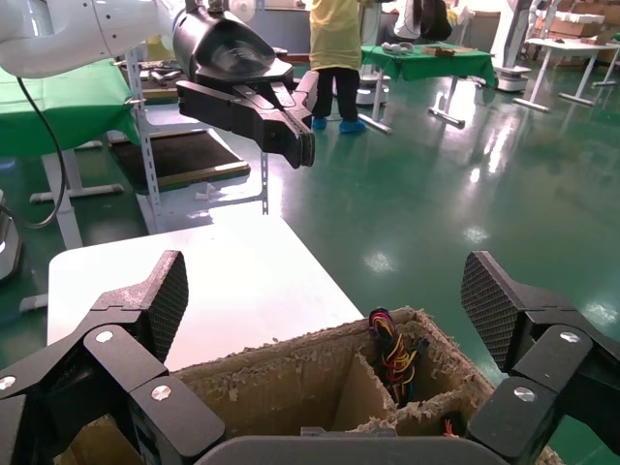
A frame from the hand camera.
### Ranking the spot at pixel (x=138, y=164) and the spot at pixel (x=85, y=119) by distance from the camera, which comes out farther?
That's the spot at pixel (x=138, y=164).

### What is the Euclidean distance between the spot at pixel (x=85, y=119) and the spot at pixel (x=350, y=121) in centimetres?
Estimated: 262 centimeters.

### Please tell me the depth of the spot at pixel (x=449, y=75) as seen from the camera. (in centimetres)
The camera is 325 centimeters from the spot at pixel (x=449, y=75).

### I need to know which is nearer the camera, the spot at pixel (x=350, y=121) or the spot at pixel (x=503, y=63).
The spot at pixel (x=350, y=121), by the look of it.

